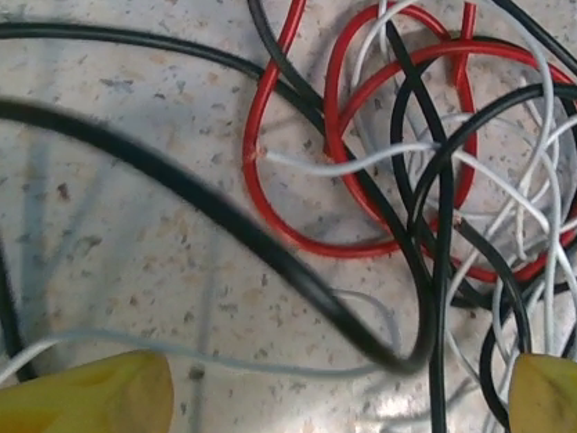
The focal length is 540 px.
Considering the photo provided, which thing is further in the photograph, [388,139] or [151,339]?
[388,139]

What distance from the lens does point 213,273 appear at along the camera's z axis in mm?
126

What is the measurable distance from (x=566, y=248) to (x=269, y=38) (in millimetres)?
104

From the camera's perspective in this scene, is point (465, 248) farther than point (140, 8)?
Yes

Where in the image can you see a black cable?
(168,179)

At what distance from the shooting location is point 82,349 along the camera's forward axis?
116mm

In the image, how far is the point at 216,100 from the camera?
128 mm

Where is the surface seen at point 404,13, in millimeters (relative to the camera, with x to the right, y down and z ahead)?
(33, -57, 146)

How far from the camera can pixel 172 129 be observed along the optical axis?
124 millimetres

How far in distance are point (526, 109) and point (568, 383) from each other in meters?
0.105

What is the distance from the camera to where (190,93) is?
126 mm

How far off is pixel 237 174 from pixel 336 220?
0.092ft

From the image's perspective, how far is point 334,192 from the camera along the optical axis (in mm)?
137

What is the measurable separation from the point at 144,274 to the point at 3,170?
35 millimetres

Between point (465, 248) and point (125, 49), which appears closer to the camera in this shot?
point (125, 49)

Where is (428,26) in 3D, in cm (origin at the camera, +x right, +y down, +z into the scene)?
(4.0, -5.5, 15.0)

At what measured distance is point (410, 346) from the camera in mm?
142

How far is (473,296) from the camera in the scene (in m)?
0.144
